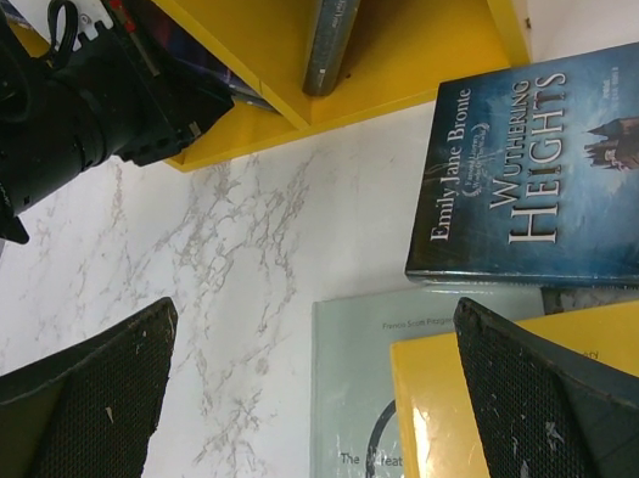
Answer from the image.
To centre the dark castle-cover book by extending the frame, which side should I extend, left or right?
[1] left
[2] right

[2] right

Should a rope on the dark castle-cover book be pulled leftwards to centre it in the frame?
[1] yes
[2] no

[1] yes

